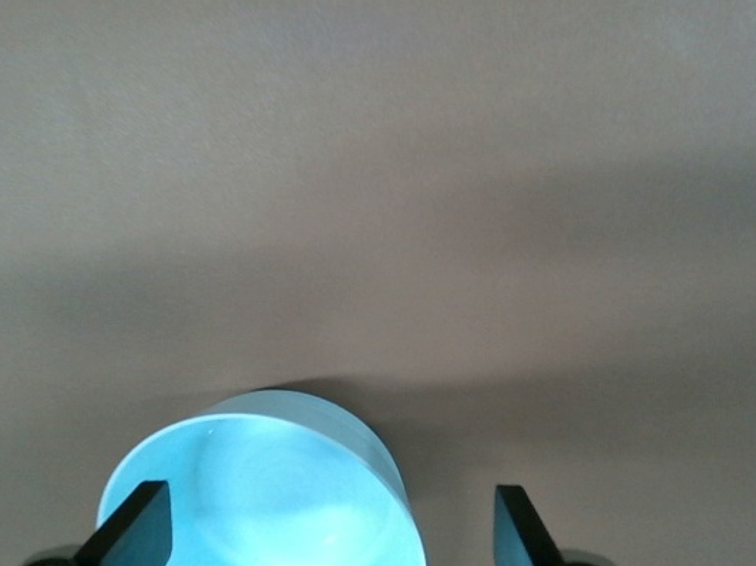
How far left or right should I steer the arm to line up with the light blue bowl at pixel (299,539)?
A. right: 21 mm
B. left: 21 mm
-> B
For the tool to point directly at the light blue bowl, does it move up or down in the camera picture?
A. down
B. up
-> A
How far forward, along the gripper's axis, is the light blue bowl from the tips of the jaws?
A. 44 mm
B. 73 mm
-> B
